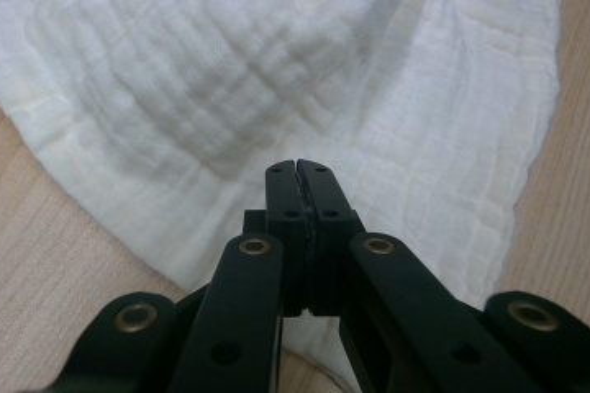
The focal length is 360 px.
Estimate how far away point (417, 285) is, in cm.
6.0
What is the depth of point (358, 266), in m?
0.07
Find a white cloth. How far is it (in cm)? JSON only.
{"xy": [163, 94], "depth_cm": 12.0}
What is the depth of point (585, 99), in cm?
13.5
